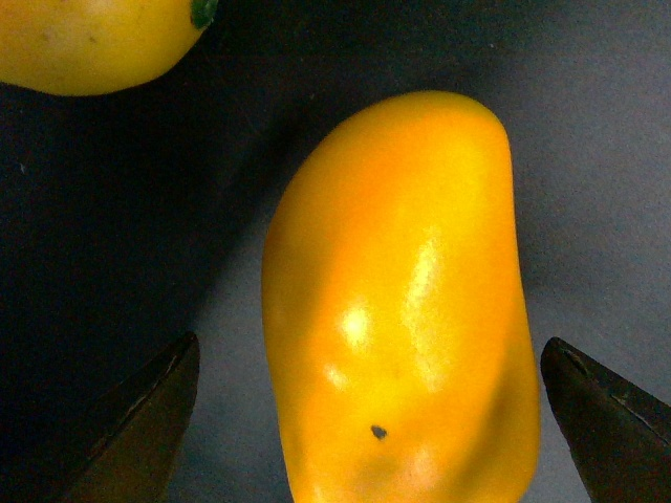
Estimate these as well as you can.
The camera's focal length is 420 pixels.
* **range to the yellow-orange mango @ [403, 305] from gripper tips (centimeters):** 3
